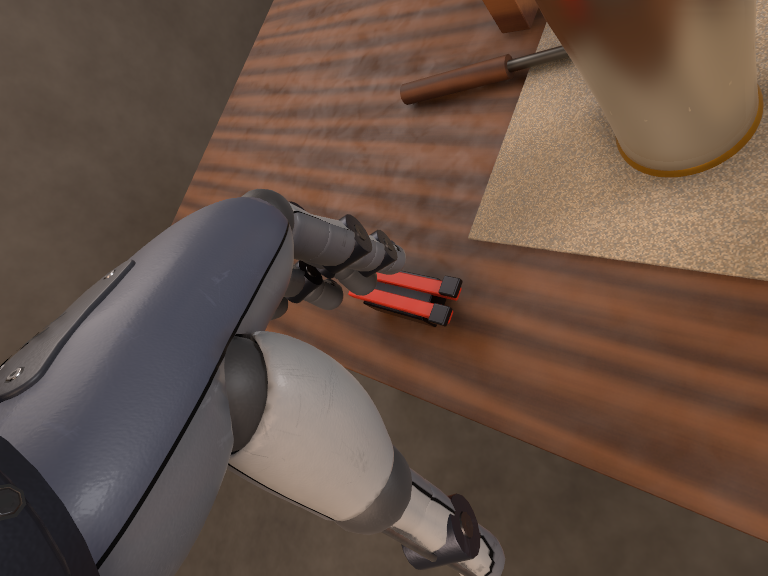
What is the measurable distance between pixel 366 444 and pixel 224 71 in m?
2.309

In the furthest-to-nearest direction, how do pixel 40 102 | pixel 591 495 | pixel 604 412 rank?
pixel 40 102 → pixel 591 495 → pixel 604 412

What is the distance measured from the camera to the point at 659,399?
41.0 centimetres

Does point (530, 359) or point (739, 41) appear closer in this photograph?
point (739, 41)

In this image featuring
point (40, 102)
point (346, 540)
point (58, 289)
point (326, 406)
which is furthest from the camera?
point (58, 289)

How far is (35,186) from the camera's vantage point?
5.653 feet

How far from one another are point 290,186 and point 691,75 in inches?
22.94

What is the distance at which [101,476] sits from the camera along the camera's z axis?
6.9cm

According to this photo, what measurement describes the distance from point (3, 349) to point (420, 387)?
1.776 metres

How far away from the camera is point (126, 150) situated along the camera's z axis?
1.908m

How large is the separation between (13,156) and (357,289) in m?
1.905

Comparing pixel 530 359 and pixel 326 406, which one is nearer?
pixel 326 406

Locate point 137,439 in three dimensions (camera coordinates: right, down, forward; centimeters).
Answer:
(-3.5, 2.2, 7.4)

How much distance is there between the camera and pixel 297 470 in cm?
10.1

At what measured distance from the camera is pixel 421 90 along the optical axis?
0.670 meters

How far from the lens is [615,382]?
0.434 meters

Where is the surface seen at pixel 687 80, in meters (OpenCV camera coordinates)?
(0.206, -0.141, 0.353)

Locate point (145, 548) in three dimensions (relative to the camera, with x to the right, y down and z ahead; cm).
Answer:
(-3.3, 3.6, 7.1)

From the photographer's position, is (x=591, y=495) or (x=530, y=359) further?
(x=591, y=495)

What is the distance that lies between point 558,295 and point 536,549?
910mm

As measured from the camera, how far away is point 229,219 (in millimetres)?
119

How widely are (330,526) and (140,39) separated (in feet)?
5.852

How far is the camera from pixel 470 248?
56.8 centimetres
